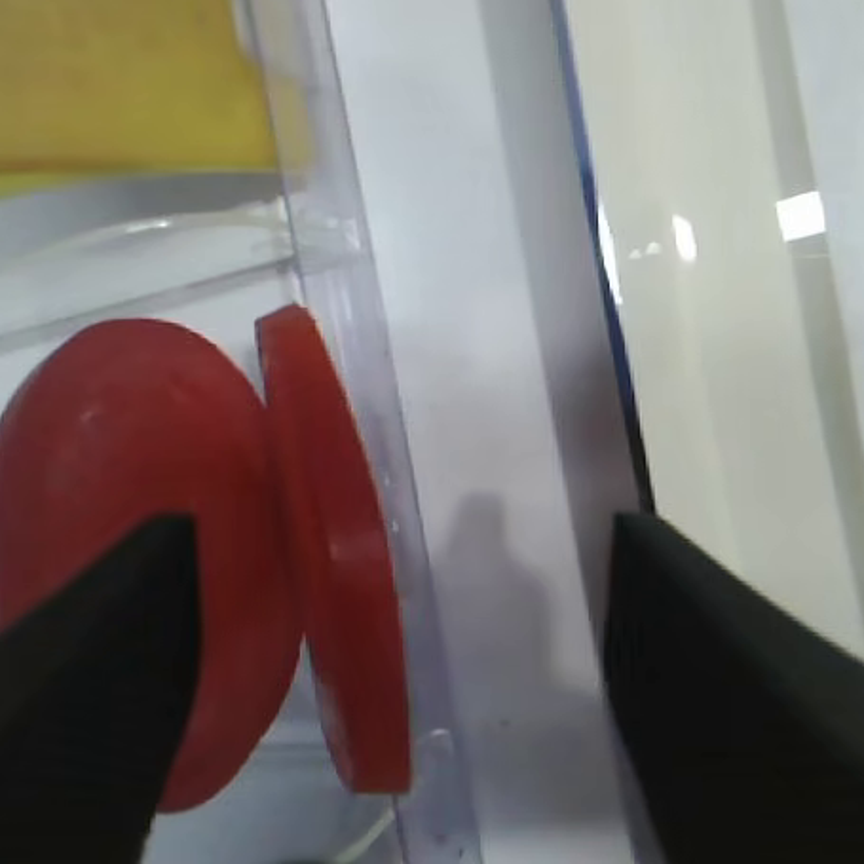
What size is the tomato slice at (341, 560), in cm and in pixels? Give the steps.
Real size ~ 7.4 cm
Opposite edges: (298, 308), (382, 793)
Size in pixels = sqrt((382 - 298)**2 + (793 - 308)**2) = 492 px
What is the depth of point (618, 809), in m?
0.188
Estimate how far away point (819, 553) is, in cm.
16.6
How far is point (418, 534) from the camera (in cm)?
20.1
